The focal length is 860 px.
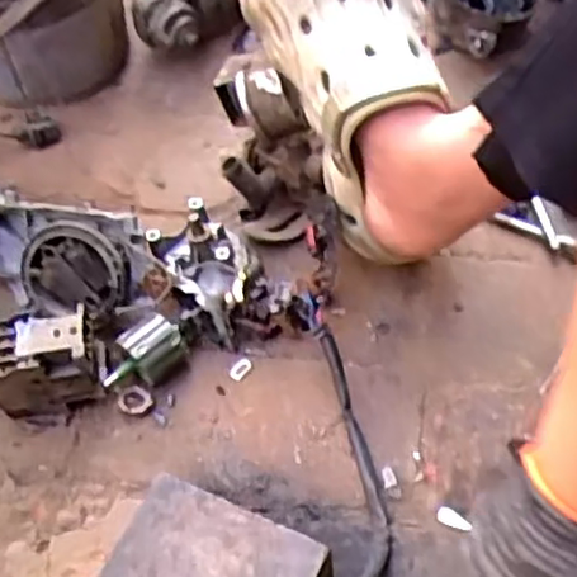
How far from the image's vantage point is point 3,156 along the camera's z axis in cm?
74.9

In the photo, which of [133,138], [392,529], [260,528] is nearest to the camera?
[260,528]

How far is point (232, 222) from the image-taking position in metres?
0.72

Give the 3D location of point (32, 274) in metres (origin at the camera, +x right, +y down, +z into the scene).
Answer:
(-0.182, -0.009, 0.640)

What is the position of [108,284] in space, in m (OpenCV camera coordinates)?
(-0.127, -0.002, 0.630)

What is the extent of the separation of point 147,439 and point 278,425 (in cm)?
9.2

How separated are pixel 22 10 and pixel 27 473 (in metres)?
0.36

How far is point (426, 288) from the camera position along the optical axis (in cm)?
66.8

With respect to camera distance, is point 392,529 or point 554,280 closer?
point 392,529

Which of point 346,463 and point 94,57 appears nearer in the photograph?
point 346,463

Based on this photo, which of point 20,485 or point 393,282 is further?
point 393,282

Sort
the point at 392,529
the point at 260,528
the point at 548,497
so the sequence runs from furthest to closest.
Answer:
the point at 392,529, the point at 260,528, the point at 548,497

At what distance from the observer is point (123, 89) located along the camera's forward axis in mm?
789

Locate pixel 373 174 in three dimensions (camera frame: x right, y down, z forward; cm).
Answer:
(5.7, -7.5, 57.3)

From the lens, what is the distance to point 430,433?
60.8 cm

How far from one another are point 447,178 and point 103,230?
0.26 m

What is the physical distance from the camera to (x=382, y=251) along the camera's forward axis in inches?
24.79

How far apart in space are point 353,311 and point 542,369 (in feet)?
0.50

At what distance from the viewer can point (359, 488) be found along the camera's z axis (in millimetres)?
586

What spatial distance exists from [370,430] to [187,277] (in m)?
0.18

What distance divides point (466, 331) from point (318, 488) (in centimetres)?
17.1

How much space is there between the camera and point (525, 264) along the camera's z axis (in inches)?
27.07

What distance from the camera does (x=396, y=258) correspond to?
2.084ft
